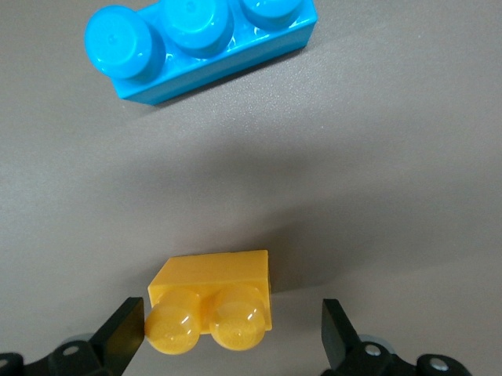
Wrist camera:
In my own camera frame, to point at the block at (161, 51) I have to go up.
The block at (161, 51) is at a depth of 126mm.
The lateral move that lines the hand up with the block at (161, 51) is 28mm to the left.
